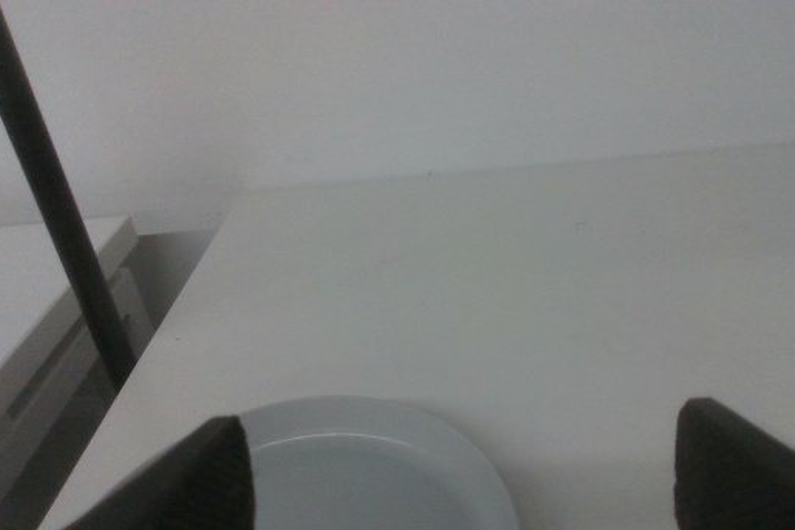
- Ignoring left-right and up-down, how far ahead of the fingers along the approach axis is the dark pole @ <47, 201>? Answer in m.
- Something like 0.274 m.
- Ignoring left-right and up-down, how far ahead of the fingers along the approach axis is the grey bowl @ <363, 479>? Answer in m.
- Something like 0.165 m.
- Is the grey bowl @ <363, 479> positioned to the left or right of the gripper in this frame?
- Should be left.
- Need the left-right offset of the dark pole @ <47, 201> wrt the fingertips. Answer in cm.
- 22.1 cm left.
